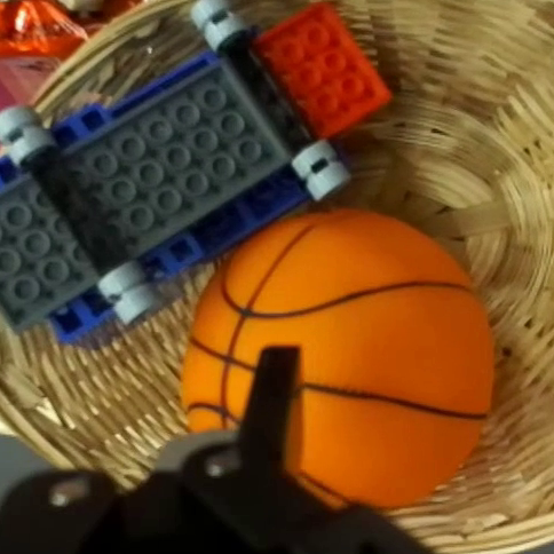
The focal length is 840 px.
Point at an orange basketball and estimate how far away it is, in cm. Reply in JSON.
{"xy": [345, 287], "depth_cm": 20.5}
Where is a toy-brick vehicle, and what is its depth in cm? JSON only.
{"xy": [126, 192], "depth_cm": 20.8}
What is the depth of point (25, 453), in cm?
158.6
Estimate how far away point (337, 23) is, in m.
0.220
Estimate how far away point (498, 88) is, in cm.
23.8
